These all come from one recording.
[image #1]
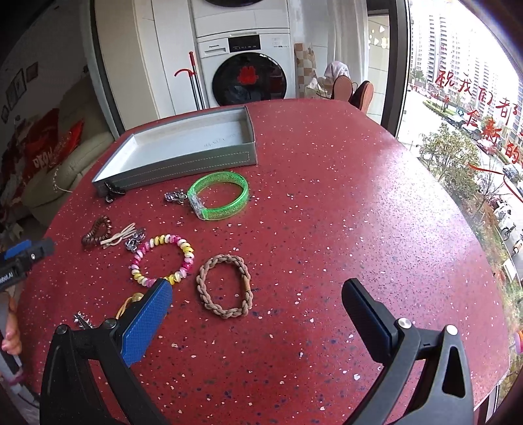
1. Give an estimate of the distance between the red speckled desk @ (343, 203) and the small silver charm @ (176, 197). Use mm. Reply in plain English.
They're about 211 millimeters apart.
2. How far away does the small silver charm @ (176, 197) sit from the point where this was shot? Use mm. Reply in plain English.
Close to 249 millimeters.
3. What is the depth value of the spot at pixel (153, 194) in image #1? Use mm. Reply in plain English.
Roughly 270 millimeters from the viewpoint.
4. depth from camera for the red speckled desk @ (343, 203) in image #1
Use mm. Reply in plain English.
Looks like 221 millimeters.
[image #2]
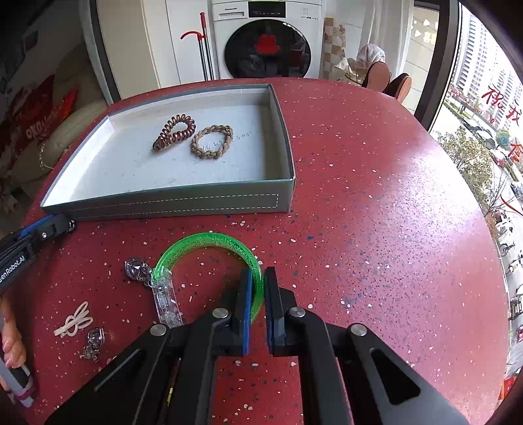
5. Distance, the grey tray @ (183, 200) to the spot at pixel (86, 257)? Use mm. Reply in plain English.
About 121 millimeters.
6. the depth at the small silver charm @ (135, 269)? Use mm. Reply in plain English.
I'd say 131 millimeters.
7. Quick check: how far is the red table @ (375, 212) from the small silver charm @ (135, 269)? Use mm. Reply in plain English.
The distance is about 207 millimeters.
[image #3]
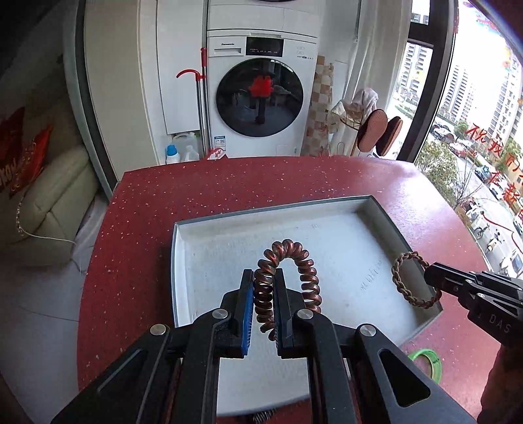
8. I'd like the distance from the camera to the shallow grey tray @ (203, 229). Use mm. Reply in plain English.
It's about 245 millimeters away.
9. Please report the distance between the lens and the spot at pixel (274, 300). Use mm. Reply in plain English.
88 millimeters, roughly.
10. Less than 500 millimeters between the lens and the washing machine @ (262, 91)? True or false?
false
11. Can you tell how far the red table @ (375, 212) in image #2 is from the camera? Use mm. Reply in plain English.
159 millimeters or so.
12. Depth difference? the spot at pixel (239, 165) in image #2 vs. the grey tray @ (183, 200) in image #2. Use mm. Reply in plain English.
The spot at pixel (239, 165) in image #2 sits 45 millimeters further back.
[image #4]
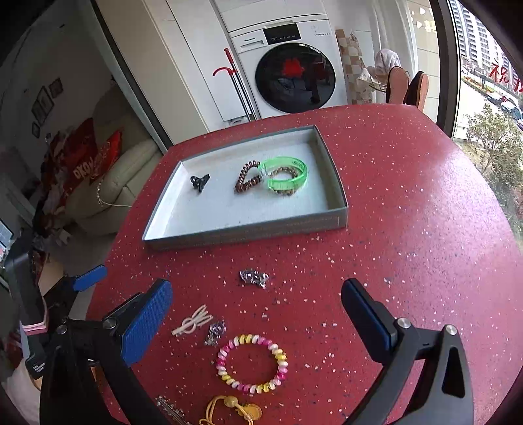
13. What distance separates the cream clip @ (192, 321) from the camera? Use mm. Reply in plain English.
I'd estimate 210 millimeters.
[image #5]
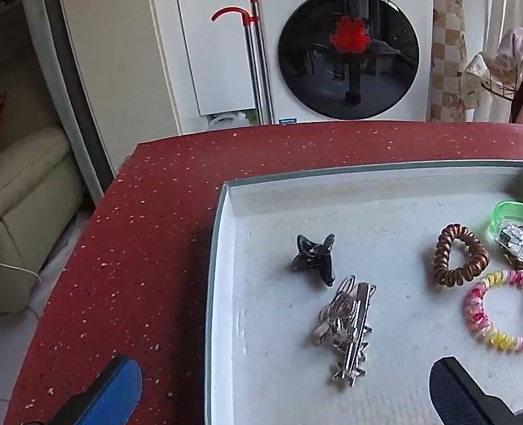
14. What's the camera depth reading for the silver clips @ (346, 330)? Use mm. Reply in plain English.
Roughly 182 millimeters from the viewpoint.
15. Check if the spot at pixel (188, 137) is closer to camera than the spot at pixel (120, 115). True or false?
true
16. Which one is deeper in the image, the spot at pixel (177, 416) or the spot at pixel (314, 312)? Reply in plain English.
My answer is the spot at pixel (314, 312).
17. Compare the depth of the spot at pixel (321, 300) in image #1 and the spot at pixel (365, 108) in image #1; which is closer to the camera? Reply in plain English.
It's the spot at pixel (321, 300) in image #1.
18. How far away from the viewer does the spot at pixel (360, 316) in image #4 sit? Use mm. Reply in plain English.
80 millimeters.
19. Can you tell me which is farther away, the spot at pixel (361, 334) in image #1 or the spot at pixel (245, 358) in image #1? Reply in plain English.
Farther: the spot at pixel (245, 358) in image #1
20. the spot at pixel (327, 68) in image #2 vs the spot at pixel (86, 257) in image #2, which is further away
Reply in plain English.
My answer is the spot at pixel (327, 68) in image #2.
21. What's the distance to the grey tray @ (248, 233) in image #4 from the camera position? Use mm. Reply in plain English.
244 millimeters or so.
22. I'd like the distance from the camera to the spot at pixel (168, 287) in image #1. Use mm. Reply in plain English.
104 millimeters.
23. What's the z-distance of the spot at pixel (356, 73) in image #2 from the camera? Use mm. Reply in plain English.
Approximately 684 millimeters.
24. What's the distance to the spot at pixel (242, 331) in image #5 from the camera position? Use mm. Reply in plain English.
Estimated at 203 millimeters.
